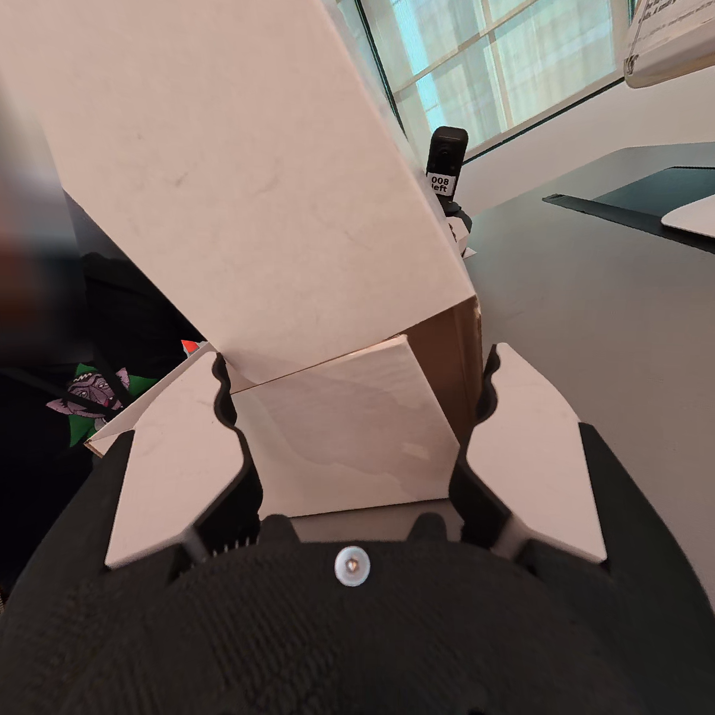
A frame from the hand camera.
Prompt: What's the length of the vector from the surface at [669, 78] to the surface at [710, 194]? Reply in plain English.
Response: The segment joining the surface at [669, 78] and the surface at [710, 194] has a length of 13.8 cm.

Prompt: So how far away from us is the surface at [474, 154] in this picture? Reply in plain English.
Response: In camera coordinates, the surface at [474, 154] has a depth of 245.8 cm.

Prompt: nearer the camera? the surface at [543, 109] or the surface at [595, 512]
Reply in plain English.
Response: Weighing the surface at [543, 109] against the surface at [595, 512] for camera distance, the nearer is the surface at [595, 512].

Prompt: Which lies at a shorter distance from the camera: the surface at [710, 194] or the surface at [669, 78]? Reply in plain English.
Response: Out of the surface at [710, 194] and the surface at [669, 78], closest to the camera is the surface at [669, 78].

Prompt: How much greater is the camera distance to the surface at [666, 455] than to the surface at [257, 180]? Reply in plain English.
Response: From the camera, the surface at [666, 455] is more distant than the surface at [257, 180] by 4.9 cm.

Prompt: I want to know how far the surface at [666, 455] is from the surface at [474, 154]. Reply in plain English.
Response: The distance separating the surface at [666, 455] and the surface at [474, 154] is roughly 299.8 cm.

